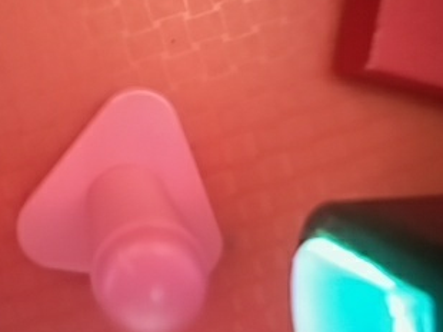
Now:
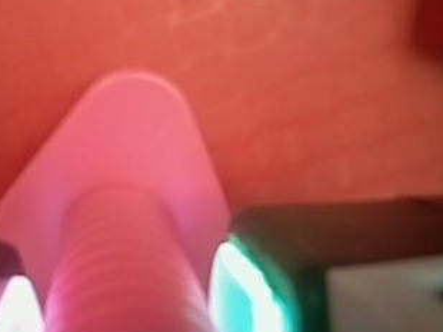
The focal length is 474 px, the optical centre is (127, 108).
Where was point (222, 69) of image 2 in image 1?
[199, 90]
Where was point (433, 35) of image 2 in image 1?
[345, 65]
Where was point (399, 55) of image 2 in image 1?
[324, 80]
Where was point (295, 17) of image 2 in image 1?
[249, 54]
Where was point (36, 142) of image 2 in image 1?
[68, 142]
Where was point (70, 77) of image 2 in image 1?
[93, 97]
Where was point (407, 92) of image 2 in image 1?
[331, 106]
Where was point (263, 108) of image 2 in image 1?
[228, 117]
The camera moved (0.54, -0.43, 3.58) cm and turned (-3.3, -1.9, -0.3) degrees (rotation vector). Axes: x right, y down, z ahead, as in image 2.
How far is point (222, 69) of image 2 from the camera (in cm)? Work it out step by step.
In image 1: (199, 90)
Lens distortion: small
With the camera's turn undone = (199, 90) rotated by (3.3, 1.9, 0.3) degrees = (216, 63)
Disparity in x = 216 - 222 = -6 px, too small to triangulate
Depth by eye ≈ 8.6 cm
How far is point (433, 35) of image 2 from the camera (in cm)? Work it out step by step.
In image 1: (345, 65)
Lens distortion: too large to triangulate
Depth by eye ≈ 8.2 cm
